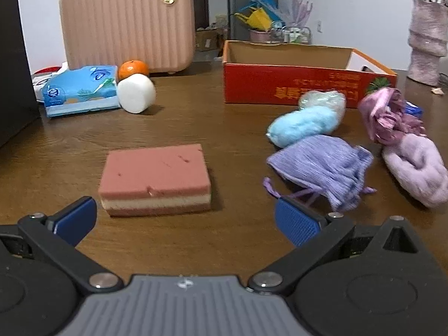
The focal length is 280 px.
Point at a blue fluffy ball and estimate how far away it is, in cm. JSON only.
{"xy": [302, 123], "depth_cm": 28.7}
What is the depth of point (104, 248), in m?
0.215
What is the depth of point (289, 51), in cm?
61.9
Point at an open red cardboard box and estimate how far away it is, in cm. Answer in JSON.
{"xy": [296, 87], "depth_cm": 43.9}
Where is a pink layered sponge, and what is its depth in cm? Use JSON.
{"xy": [155, 177], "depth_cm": 25.1}
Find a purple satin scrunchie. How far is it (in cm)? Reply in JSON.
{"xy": [383, 113], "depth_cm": 25.9}
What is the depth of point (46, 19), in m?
2.544
